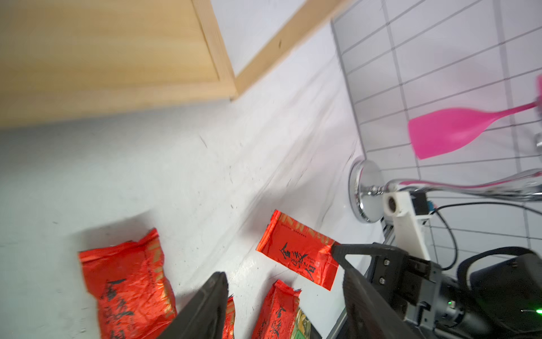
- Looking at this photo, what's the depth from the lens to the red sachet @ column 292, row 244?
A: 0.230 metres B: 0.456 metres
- A
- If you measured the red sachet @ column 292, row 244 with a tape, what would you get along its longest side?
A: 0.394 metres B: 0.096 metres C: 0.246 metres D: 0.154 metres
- B
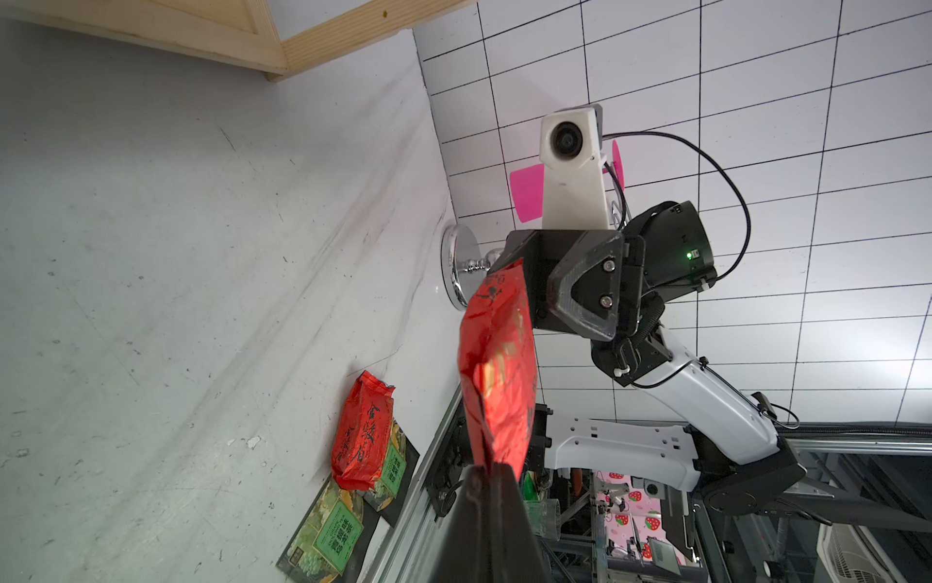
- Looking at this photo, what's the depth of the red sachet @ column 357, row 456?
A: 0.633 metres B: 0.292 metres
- B
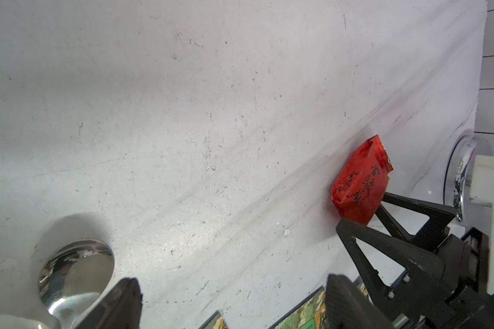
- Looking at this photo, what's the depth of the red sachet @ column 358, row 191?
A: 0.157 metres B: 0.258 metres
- B
